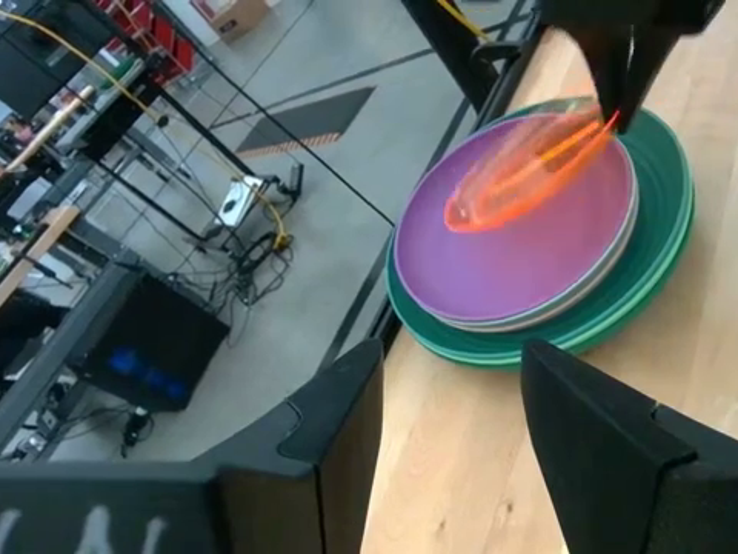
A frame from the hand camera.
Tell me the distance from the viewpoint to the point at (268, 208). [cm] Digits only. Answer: 296
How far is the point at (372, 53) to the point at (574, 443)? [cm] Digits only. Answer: 386
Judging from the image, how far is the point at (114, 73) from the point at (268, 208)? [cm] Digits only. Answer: 99
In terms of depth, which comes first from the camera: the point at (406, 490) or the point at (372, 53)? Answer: point at (406, 490)
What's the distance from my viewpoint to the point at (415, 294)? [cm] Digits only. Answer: 39
